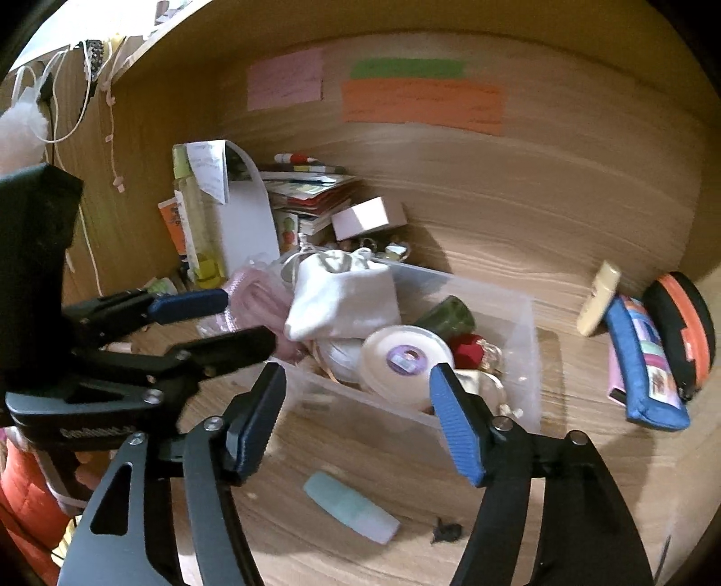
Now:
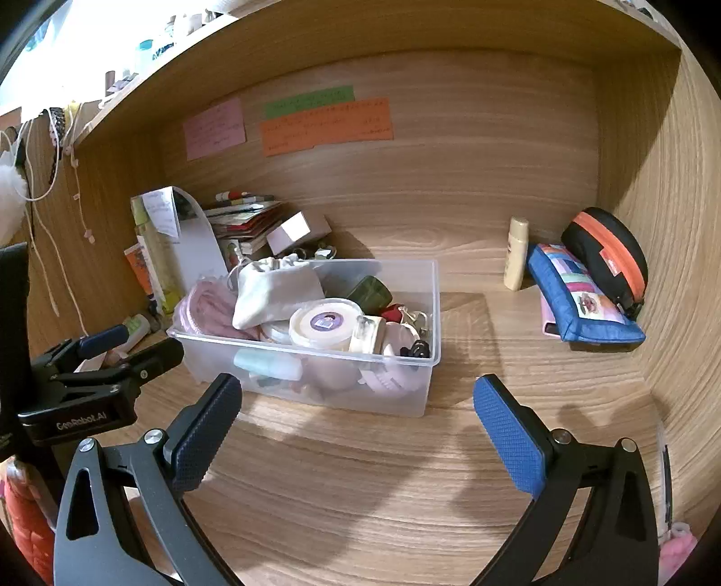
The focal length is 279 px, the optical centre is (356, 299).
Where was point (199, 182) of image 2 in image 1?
[258, 136]
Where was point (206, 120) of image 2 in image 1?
[275, 68]
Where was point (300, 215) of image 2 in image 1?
[378, 203]
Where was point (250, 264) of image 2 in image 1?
[315, 255]
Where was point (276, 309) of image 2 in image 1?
[343, 323]
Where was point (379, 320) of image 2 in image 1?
[481, 382]
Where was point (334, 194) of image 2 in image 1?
[419, 183]
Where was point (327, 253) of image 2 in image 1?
[401, 251]
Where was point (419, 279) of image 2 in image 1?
[506, 312]
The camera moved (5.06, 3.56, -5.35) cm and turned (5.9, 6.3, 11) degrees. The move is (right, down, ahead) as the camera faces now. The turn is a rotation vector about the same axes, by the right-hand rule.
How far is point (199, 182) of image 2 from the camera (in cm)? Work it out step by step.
Match in image 1: (258, 136)
Lens distortion: too large to triangulate
Estimated depth ≈ 43.9 cm
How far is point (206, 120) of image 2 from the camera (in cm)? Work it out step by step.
Match in image 1: (275, 68)
Lens distortion: too large to triangulate
Estimated depth ≈ 36.9 cm
